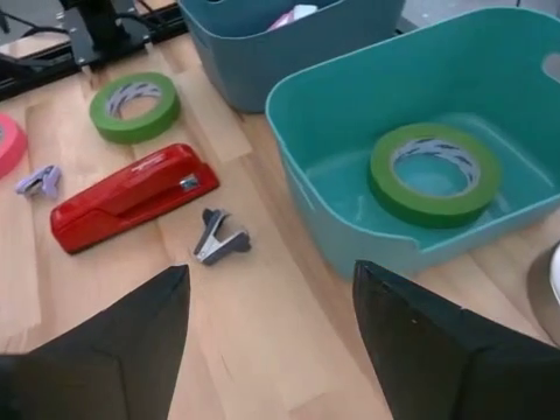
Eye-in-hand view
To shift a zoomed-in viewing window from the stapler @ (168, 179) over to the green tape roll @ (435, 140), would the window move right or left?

right

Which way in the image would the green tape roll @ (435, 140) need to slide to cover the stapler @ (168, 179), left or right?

left

